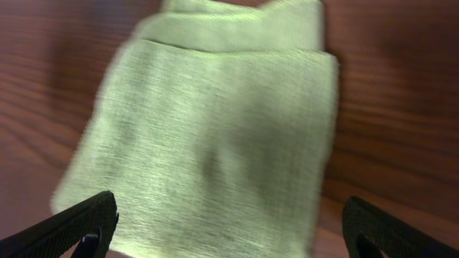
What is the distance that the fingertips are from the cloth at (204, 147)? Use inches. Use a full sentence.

The cloth at (204, 147) lies roughly 2.9 inches from the fingertips.

